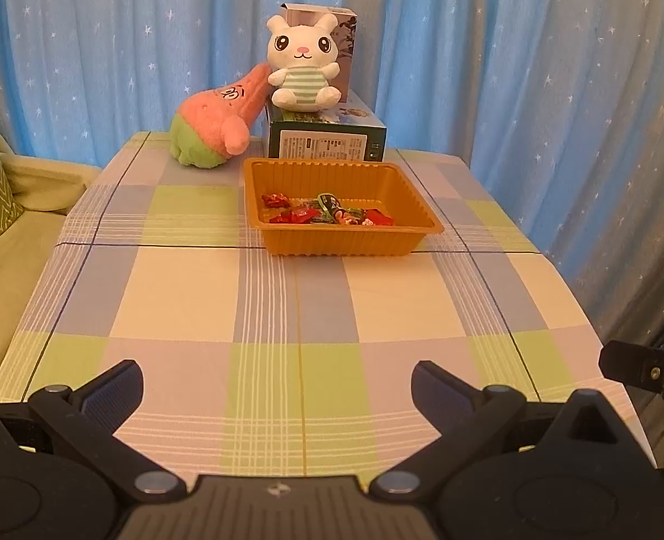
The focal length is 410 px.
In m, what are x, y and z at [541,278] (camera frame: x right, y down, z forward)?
(0.361, 0.015, 0.643)

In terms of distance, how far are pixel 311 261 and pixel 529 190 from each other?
30.04 inches

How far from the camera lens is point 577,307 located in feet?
1.958

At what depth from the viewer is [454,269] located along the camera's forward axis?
628mm

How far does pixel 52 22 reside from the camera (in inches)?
34.89

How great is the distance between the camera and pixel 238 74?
991 millimetres

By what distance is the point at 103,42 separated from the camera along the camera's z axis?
0.931 m

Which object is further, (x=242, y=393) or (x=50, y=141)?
(x=50, y=141)

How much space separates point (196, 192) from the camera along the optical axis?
682 millimetres

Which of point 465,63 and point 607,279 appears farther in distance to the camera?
point 607,279

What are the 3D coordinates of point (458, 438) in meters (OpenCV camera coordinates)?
(0.026, 0.033, 0.074)

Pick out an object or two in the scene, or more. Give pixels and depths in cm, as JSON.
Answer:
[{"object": "orange plastic tray", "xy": [339, 240], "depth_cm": 56.6}, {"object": "green box", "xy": [326, 135], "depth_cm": 68.9}, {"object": "white bunny plush", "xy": [304, 61], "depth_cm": 63.9}, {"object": "pink star plush", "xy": [218, 119], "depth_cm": 70.0}]

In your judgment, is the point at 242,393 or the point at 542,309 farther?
the point at 542,309

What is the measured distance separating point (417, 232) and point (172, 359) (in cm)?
36.0

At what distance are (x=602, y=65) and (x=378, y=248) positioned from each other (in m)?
0.859

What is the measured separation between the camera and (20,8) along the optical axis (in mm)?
826

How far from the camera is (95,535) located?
4.1 centimetres

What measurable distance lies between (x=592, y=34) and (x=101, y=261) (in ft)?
3.816
